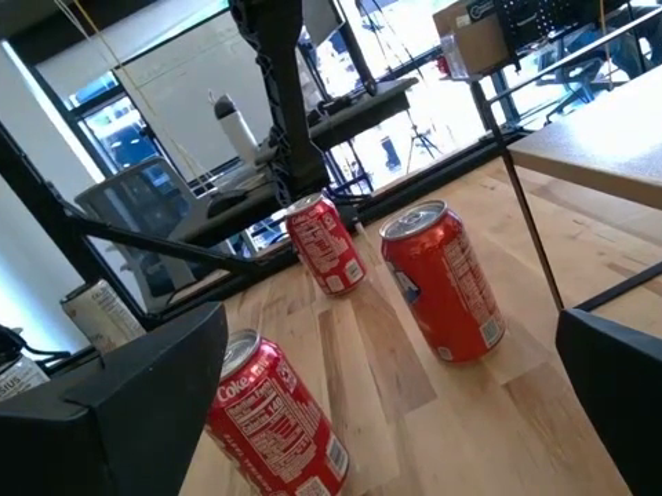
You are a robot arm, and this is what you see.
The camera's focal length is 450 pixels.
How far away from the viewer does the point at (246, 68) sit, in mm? 3284 mm or so.
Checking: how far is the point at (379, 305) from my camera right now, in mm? Approximately 507 mm.
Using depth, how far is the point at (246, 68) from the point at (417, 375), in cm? Around 330.1 cm.
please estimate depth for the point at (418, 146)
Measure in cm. About 337.7 cm from the camera.
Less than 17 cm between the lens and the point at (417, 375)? No
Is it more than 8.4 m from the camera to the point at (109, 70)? No
